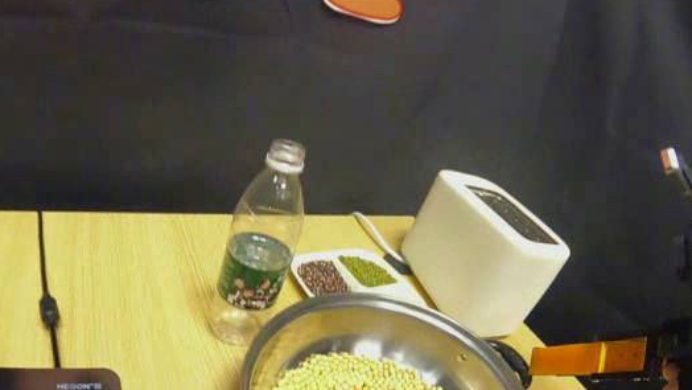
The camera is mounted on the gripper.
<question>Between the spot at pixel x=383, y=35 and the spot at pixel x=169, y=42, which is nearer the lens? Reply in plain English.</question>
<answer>Of the spot at pixel x=169, y=42 and the spot at pixel x=383, y=35, the camera is closer to the spot at pixel x=169, y=42.</answer>
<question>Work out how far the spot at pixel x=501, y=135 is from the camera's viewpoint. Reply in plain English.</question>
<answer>From the look of it, the spot at pixel x=501, y=135 is 76.1 cm from the camera.</answer>
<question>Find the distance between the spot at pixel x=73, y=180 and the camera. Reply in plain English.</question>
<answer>The spot at pixel x=73, y=180 sits 53.6 cm from the camera.</answer>
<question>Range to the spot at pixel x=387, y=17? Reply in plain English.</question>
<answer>The camera depth at the spot at pixel x=387, y=17 is 58.9 cm.</answer>
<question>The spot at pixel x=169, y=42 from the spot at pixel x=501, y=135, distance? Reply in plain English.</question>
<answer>distance from the spot at pixel x=169, y=42 to the spot at pixel x=501, y=135 is roughly 59.6 cm</answer>
